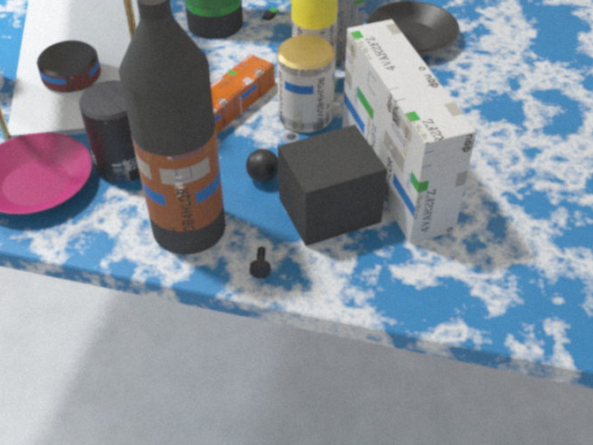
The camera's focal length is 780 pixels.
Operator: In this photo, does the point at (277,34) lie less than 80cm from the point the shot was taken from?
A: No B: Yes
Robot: A
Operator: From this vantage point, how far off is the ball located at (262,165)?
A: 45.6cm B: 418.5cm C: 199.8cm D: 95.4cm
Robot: D
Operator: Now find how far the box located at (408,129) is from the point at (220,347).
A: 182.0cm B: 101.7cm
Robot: B
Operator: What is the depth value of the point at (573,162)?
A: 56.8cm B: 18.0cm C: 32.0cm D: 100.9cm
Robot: D
